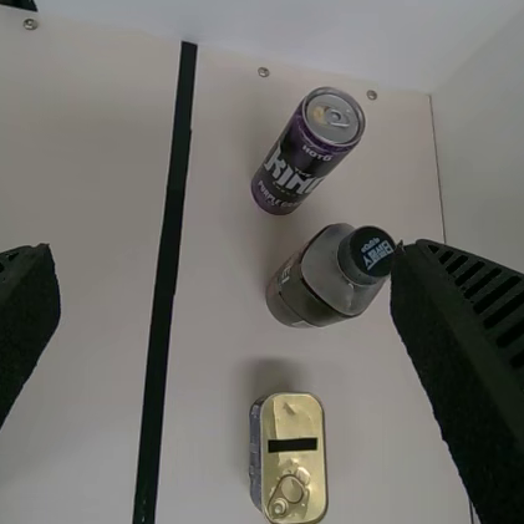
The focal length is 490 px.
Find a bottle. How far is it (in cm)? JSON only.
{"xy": [309, 288], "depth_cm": 37.7}
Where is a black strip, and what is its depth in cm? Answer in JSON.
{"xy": [166, 250], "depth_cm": 47.3}
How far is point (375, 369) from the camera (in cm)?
49.2
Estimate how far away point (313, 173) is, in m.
0.42
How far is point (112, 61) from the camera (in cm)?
52.6
